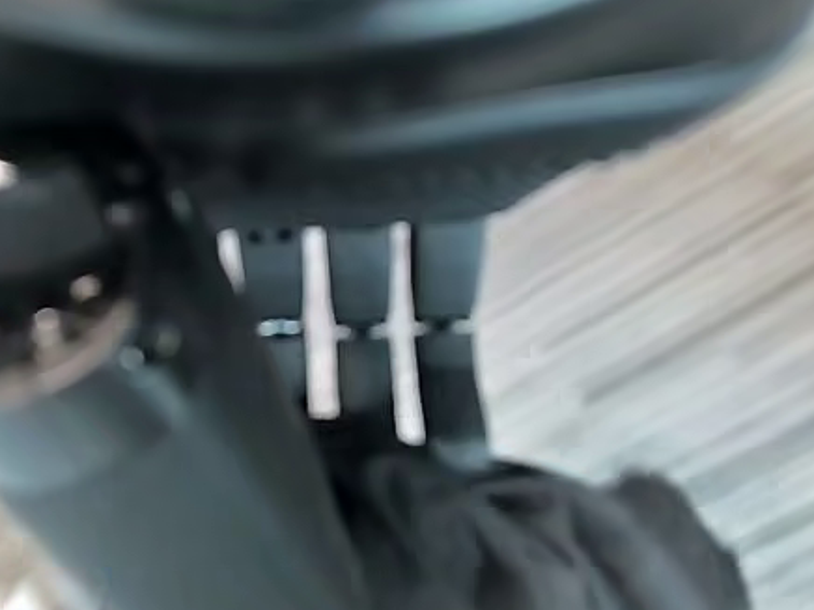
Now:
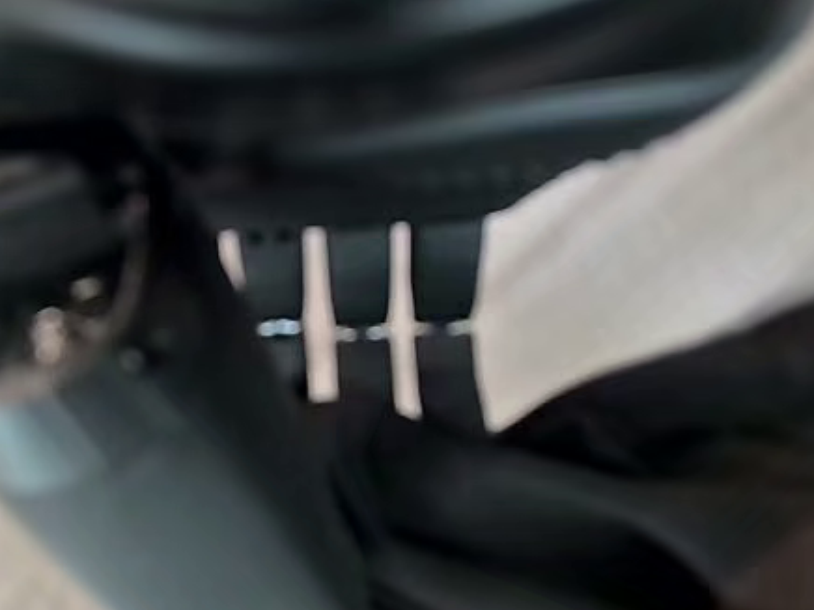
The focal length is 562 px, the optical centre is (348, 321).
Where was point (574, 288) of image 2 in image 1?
hidden
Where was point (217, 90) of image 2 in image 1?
on the gripper
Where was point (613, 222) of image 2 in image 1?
hidden
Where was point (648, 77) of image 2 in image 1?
on the gripper
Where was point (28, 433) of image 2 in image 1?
moved
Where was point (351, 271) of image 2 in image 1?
moved
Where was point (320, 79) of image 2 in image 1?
on the gripper
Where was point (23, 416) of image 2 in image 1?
moved
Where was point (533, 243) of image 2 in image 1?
hidden
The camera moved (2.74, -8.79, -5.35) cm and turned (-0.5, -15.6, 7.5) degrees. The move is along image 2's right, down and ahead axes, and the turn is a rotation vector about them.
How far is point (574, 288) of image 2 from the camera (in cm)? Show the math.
Match in image 1: hidden, so can't triangulate
Depth: about 69.2 cm
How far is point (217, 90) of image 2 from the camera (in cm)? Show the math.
Match in image 1: it moves with the camera, so can't triangulate
Depth: about 6.0 cm
